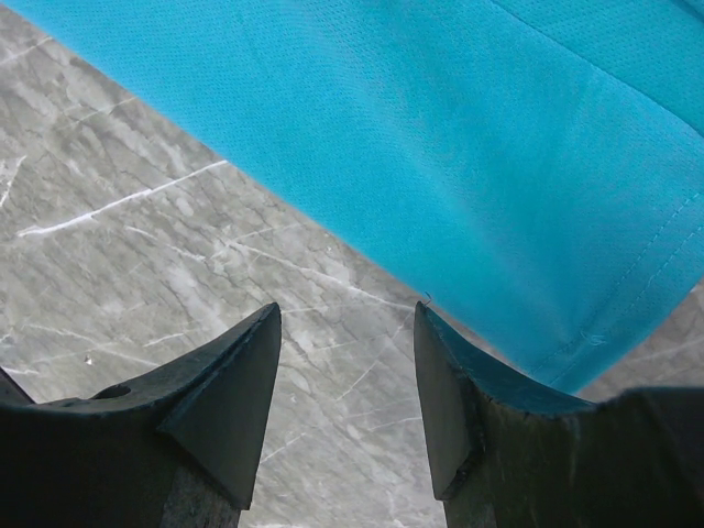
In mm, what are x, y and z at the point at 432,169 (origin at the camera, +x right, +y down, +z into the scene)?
(28, -35, 168)

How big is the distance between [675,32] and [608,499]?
0.15 meters

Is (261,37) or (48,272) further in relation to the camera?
(48,272)

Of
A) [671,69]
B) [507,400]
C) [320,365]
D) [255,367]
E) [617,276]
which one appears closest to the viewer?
[507,400]

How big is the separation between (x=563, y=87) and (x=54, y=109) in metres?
0.22

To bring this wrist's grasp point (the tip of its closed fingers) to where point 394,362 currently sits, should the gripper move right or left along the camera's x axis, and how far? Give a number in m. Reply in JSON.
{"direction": "right", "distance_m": 0.021}

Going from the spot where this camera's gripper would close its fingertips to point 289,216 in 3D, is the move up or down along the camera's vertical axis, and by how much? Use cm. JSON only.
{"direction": "up", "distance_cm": 3.9}

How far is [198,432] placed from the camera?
0.08 m

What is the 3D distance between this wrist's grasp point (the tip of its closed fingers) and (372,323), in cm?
5.4

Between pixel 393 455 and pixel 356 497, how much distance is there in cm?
4.2

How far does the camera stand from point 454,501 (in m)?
0.08

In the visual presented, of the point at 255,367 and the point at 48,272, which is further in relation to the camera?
the point at 48,272

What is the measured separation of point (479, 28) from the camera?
14.5 centimetres

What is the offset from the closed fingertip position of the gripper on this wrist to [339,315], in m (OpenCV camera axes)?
(-0.005, 0.007, 0.055)

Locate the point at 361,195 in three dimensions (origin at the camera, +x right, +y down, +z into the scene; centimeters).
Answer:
(0.0, -2.8, 18.0)

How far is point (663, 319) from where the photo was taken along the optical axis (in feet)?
0.54

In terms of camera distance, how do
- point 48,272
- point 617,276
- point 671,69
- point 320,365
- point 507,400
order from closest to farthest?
point 507,400
point 671,69
point 617,276
point 320,365
point 48,272

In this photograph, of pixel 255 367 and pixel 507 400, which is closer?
pixel 507 400

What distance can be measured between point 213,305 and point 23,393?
18.6cm

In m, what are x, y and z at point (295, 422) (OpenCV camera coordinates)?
(-0.036, 0.088, 0.236)

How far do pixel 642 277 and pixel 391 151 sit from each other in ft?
0.35

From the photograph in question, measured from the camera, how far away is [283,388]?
0.753 ft

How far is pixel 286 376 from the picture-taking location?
0.23 m

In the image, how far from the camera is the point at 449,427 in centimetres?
8.7

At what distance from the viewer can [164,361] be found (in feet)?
0.81

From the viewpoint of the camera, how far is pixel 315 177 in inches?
7.15
